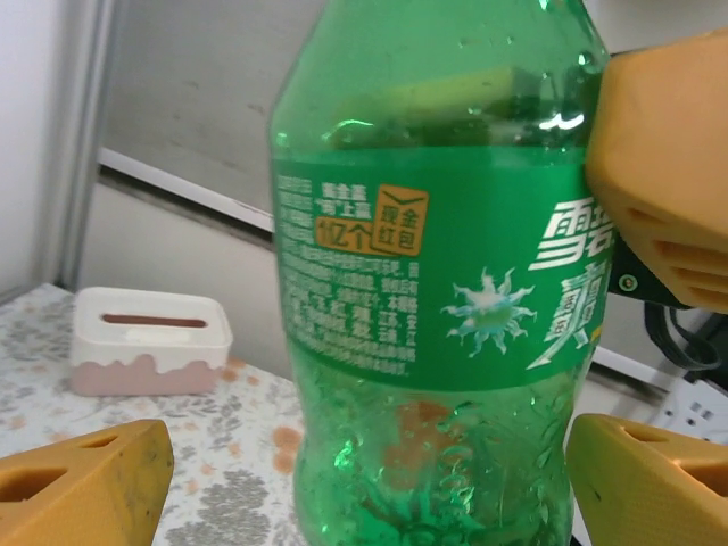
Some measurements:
I need to point straight at the green label. How much left/right, how much up/down in cm?
right 0.9 centimeters / up 4.8 centimeters
